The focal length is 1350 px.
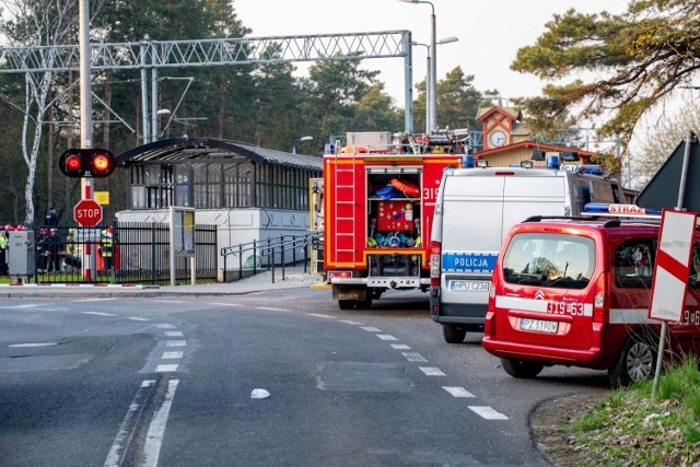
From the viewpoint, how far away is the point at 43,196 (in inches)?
2950

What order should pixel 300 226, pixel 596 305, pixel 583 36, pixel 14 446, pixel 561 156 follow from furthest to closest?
pixel 300 226
pixel 583 36
pixel 561 156
pixel 596 305
pixel 14 446

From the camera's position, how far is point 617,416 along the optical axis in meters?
10.8

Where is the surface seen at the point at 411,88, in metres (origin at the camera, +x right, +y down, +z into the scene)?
(2.04, -4.80, 44.59)

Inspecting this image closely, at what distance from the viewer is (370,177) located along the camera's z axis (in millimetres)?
25531

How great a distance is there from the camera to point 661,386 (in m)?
11.0

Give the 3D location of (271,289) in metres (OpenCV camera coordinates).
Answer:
(-2.17, 1.54, 37.47)

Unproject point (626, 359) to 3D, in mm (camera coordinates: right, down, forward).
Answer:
(2689, 1225, 13172)

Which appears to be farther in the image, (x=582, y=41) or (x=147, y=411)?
(x=582, y=41)

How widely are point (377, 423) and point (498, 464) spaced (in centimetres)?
197

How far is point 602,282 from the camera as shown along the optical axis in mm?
13195

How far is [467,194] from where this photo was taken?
61.7 feet

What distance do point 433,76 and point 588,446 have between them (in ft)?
108

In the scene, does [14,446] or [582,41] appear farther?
[582,41]

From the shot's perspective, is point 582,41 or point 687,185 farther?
point 582,41

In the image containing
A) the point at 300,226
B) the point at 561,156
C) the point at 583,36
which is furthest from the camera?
the point at 300,226

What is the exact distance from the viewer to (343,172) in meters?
25.3

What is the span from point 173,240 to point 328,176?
13445 millimetres

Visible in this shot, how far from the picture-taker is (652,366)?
43.5 ft

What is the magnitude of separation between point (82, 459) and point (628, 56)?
2375cm

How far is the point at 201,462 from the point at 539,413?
3715 mm

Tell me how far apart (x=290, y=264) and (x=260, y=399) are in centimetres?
4063

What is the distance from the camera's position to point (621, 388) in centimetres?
1253
